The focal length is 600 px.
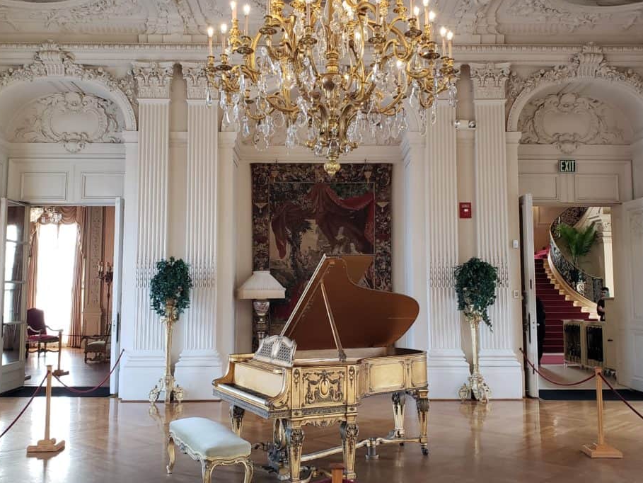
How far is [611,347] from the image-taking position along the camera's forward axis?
957cm

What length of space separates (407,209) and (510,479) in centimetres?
451

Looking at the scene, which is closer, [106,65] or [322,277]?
[322,277]

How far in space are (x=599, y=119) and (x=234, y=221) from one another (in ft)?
17.5

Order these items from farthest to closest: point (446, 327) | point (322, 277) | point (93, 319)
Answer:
1. point (93, 319)
2. point (446, 327)
3. point (322, 277)

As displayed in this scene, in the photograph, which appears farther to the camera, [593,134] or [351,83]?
[593,134]

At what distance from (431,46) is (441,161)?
11.0 ft

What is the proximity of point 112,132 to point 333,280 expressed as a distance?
529cm

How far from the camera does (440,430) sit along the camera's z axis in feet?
18.9

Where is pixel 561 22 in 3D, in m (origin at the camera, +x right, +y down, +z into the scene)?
(3.16, -2.88, 7.82)

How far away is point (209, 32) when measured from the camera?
474 cm

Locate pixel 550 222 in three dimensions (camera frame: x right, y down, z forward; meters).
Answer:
(6.54, -0.56, 17.02)

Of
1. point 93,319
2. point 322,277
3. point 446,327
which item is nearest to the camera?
point 322,277

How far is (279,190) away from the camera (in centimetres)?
878

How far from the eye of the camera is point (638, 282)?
26.9 ft

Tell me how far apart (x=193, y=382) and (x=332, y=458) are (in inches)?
120

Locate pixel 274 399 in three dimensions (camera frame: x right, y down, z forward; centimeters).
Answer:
(-30, 102, 384)

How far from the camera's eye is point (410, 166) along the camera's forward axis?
26.4 feet

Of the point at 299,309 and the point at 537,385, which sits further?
the point at 537,385

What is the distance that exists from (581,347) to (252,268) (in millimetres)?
5942

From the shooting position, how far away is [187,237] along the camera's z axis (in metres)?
7.56

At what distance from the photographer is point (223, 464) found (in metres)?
3.70

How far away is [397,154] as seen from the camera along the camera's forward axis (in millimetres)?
8778
